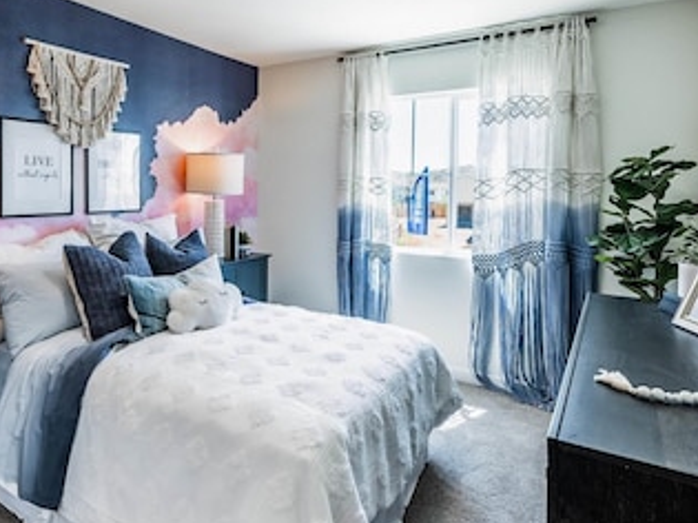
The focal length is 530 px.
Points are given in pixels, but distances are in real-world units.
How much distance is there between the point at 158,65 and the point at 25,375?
2.34 meters

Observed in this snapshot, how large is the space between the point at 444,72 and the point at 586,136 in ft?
3.48

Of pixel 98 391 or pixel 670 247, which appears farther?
pixel 670 247

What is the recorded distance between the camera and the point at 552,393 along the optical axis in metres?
3.69

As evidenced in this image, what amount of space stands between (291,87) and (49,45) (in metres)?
2.10

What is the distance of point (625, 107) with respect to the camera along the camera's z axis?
3456mm

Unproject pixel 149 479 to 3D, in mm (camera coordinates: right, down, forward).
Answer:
(-698, 731, 1828)

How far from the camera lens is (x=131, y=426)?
1.88m

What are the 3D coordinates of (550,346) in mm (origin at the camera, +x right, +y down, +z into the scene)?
(1226, 496, 3655)

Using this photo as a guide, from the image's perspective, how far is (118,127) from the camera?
3.28 m

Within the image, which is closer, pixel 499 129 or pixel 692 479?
pixel 692 479

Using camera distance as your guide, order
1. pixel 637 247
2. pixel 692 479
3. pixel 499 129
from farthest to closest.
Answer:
pixel 499 129 > pixel 637 247 > pixel 692 479

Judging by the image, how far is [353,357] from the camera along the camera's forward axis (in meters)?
2.37

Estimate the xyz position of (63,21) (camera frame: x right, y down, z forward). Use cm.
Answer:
(-173, -145, 280)

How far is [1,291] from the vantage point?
88.3 inches

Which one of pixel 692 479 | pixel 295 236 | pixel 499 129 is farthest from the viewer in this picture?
pixel 295 236

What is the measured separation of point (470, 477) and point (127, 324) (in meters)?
1.81

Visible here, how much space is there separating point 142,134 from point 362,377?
94.4 inches

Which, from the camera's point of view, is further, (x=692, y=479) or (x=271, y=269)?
(x=271, y=269)

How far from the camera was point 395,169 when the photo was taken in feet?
13.8

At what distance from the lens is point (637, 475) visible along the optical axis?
3.32 ft

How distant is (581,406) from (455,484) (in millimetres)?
1679

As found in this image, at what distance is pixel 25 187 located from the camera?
272 cm
